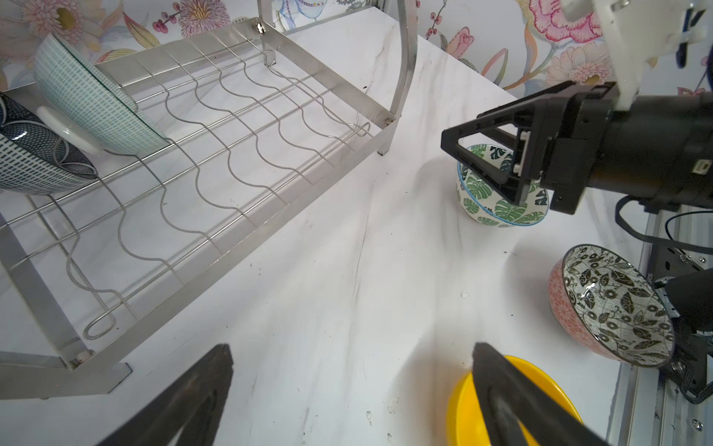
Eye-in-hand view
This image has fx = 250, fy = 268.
Operator: Should a planner that only sees the left half of the picture be able to grasp the dish rack seen at (112, 253)?
Robot: yes
Operator: If this photo were printed as a transparency, would the dish rack seen at (112, 253) appear on the right or left when viewed face-down?
Robot: right
